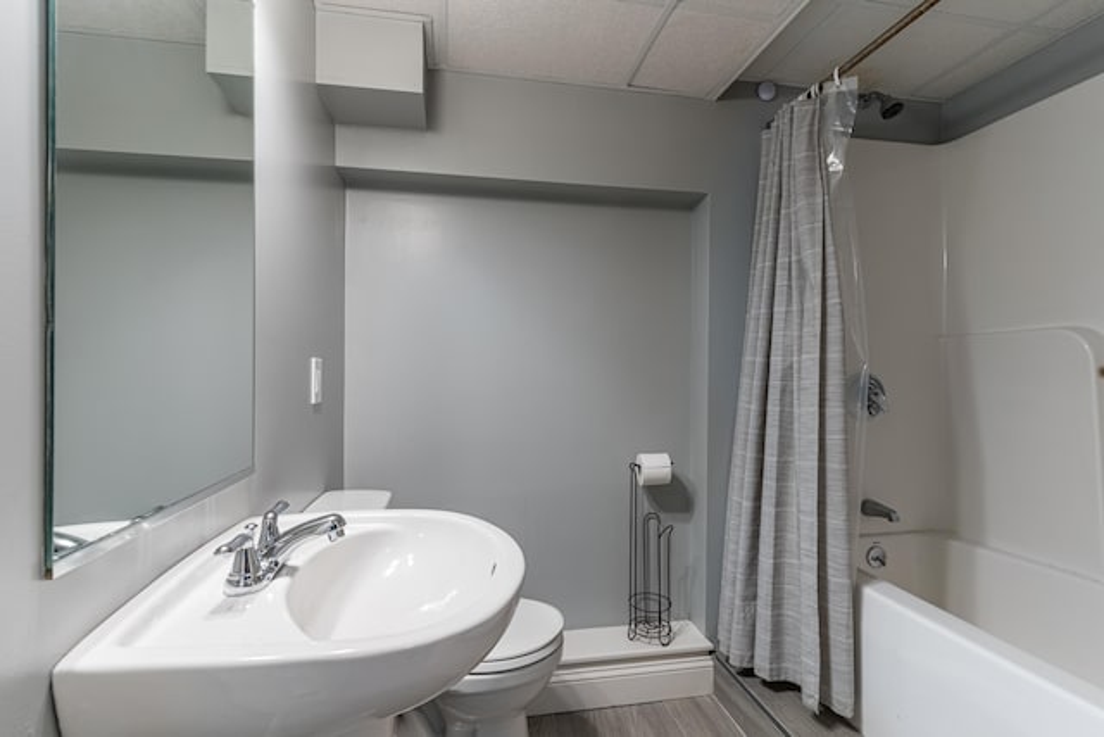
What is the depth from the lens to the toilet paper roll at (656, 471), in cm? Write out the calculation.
Edges: (636, 464), (672, 464)
True size parallel to the image plane ≈ 14.3 cm
Size in the image = 672 − 636 = 36 px
Focal length ≈ 460 px
Depth = focal length × true size / size in the image = 460 × 14.3 / 36 = 182.7 cm
